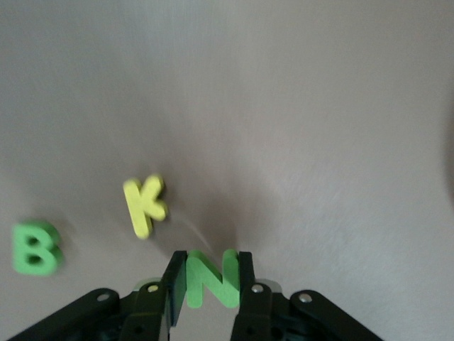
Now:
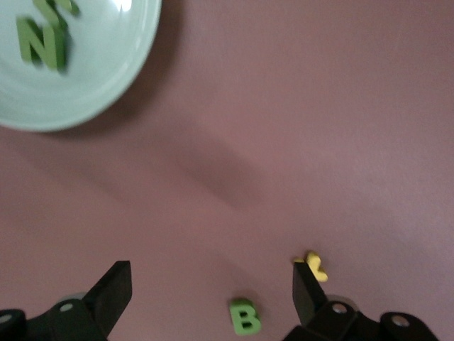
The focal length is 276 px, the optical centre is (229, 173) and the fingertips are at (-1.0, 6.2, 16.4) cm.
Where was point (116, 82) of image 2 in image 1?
out of view
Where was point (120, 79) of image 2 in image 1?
out of view
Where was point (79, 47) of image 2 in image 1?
out of view
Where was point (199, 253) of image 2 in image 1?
out of view
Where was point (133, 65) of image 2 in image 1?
out of view
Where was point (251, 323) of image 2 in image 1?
[41, 258]
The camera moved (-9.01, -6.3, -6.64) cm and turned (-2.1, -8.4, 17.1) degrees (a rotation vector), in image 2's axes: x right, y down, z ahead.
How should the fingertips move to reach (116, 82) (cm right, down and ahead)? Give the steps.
Match in image 1: out of view, so can't triangulate
Estimated depth ~ 19.9 cm
Right of the camera = (x - centre x) * depth / focal length = (116 - 229) * 19.9 / 276 = -8.1 cm
Down from the camera = (y - centre y) * depth / focal length = (82 - 173) * 19.9 / 276 = -6.6 cm
Offset = (right, down, depth) - fingertips = (-8.1, -6.6, 19.9) - (-1.0, 6.2, 16.4) = (-7.1, -12.8, 3.5) cm
Between the fingers? no
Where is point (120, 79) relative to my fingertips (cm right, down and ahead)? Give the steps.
Match in image 1: out of view, so can't triangulate
Estimated depth ~ 19.7 cm
Right of the camera = (x - centre x) * depth / focal length = (120 - 229) * 19.7 / 276 = -7.8 cm
Down from the camera = (y - centre y) * depth / focal length = (79 - 173) * 19.7 / 276 = -6.7 cm
Offset = (right, down, depth) - fingertips = (-7.8, -6.7, 19.7) - (-1.0, 6.2, 16.4) = (-6.8, -12.9, 3.3) cm
Between the fingers? no
